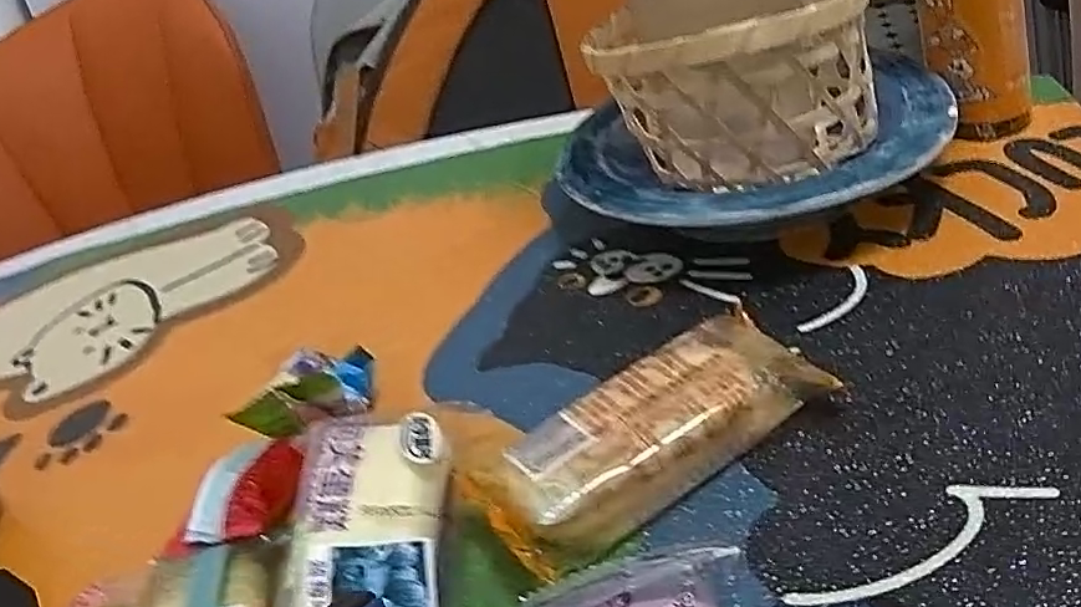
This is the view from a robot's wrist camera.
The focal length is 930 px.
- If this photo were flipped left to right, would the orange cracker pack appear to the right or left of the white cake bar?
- left
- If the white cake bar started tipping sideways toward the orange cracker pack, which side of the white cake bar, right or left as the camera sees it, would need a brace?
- right
